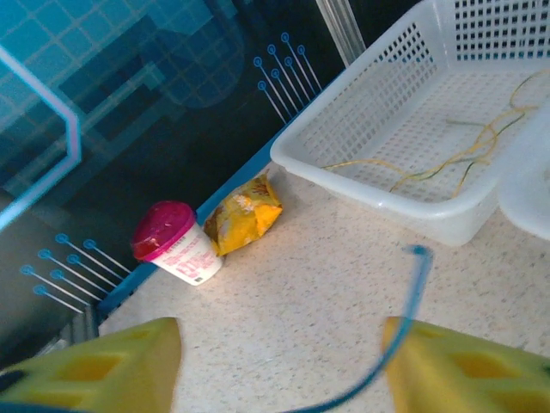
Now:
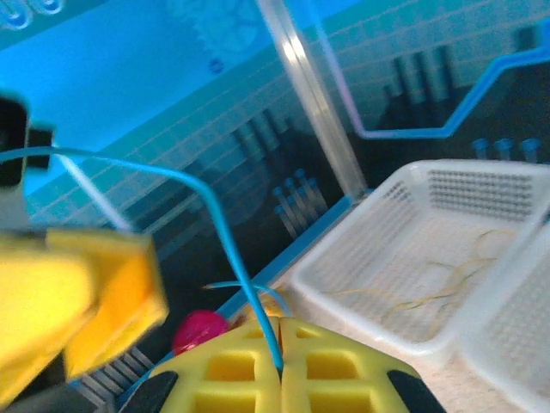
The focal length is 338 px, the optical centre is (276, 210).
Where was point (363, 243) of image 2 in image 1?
[365, 108]
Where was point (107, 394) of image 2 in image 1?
[83, 303]
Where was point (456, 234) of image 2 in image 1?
[487, 86]
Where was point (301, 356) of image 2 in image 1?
on the gripper
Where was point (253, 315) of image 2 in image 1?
[229, 205]
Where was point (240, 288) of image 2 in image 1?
[224, 182]
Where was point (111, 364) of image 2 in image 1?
[82, 272]
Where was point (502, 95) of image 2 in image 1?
out of view
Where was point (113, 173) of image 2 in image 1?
[30, 32]
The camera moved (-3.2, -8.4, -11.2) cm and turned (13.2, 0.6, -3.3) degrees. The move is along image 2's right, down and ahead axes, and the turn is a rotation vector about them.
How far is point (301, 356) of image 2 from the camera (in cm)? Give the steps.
In image 1: it moves with the camera, so can't triangulate
Depth by eye ≈ 7.0 cm
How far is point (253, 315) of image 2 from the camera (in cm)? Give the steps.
In image 1: (229, 205)
Lens distortion: small
Corrected for the turn = (229, 205) rotated by (-13.2, -0.6, 3.3) degrees = (222, 281)
Disparity in y = 281 - 315 = -34 px
Pixels from centre = 281 - 210 = 71 px
Depth = (focal length * move down - pixels from centre * move ahead) / disparity = (338 * (-8.4) - 71 * (-11.2)) / (-34) = (-2839.2 - (-795.2)) / (-34) = -2044 / (-34) = 60.1 cm
